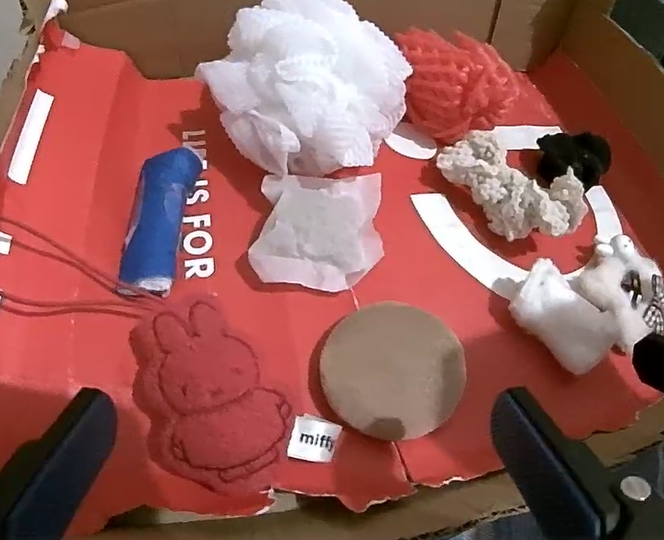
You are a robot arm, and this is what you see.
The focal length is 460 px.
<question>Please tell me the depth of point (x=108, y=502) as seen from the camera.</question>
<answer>approximately 0.124 meters</answer>
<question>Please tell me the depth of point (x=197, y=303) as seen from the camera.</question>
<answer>approximately 0.158 meters</answer>
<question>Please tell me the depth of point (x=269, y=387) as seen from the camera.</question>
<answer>approximately 0.140 meters</answer>
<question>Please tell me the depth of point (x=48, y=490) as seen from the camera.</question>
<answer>approximately 0.068 meters</answer>
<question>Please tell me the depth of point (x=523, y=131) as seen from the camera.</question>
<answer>approximately 0.271 meters</answer>
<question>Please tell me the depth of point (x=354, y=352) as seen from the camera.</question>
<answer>approximately 0.166 meters</answer>
